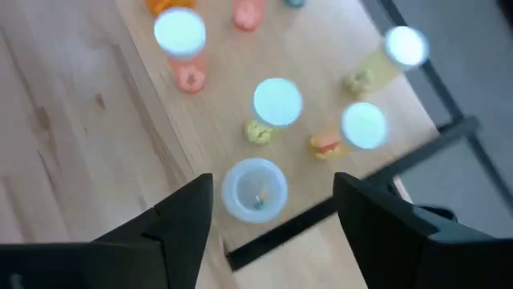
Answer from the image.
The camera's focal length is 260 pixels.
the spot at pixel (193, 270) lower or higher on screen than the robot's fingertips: lower
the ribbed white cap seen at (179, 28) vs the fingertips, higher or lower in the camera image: higher
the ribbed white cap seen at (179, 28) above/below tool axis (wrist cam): up by 6.5 centimeters
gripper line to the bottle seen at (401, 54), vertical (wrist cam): up by 5.1 centimeters
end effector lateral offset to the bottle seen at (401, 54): right by 7.8 centimeters
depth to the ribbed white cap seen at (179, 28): 13.6 centimeters
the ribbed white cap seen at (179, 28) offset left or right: left by 5.0 centimeters
